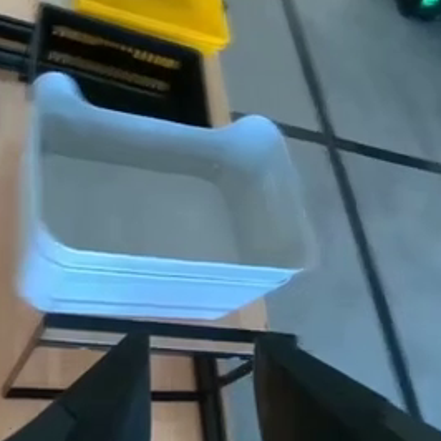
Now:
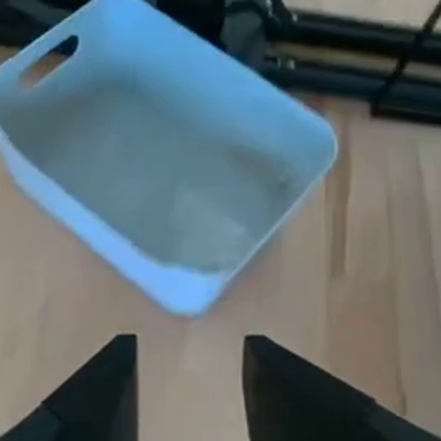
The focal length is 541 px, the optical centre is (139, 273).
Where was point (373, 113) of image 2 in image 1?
[19, 79]
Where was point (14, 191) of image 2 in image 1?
out of view
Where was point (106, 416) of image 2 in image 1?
on the gripper
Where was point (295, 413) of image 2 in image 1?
on the gripper
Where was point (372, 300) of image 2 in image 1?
[7, 187]
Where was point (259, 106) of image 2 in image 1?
out of view
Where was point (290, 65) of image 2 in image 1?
out of view
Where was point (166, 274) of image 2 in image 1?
out of view
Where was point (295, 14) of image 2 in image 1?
out of view
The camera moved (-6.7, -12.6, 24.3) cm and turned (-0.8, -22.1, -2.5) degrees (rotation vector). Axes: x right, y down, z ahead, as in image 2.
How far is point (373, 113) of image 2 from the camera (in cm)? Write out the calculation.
Same point in image 1: (19, 79)
Lens distortion: small
Corrected for the turn = (19, 79) rotated by (0.8, 22.1, 2.5) degrees = (239, 71)
Parallax in x = 239 - 373 = -134 px
Pixels from centre = 239 - 139 = 100 px
Depth = (focal length × move right - pixels from centre × move ahead) / parallax = (541 × (-6.7) - 100 × 24.3) / (-134) = (-3624.7 - 2430) / (-134) = -6054.7 / (-134) = 45.2 cm
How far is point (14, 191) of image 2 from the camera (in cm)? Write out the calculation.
Same point in image 1: out of view, so can't triangulate
Estimated depth ≈ 39.8 cm
